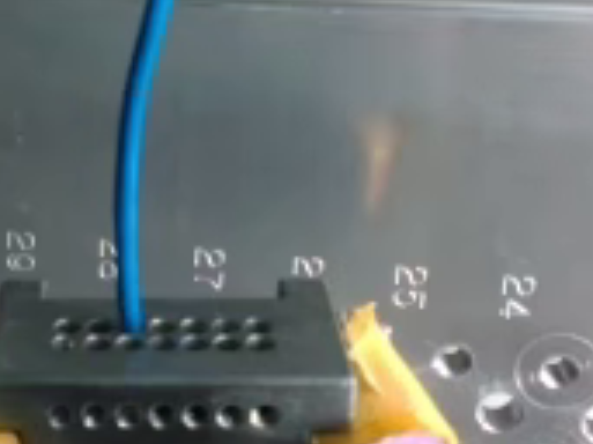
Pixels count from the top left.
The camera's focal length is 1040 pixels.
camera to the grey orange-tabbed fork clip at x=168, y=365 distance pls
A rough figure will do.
11 centimeters
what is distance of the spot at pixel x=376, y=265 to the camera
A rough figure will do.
21 centimeters
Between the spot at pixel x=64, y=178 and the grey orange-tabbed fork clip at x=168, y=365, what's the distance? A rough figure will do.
11 centimeters
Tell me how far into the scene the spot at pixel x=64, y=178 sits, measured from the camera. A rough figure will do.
21 centimeters
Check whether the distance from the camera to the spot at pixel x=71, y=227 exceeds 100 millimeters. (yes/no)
yes
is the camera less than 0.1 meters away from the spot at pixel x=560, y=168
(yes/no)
no
